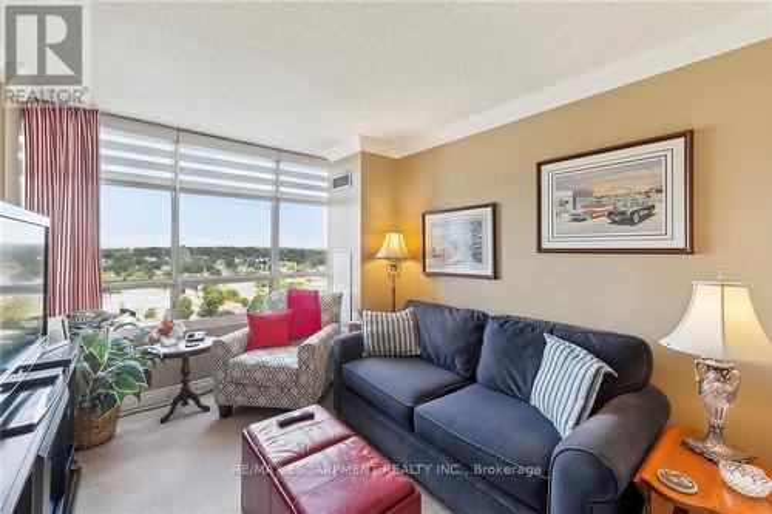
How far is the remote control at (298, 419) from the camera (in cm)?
182.5
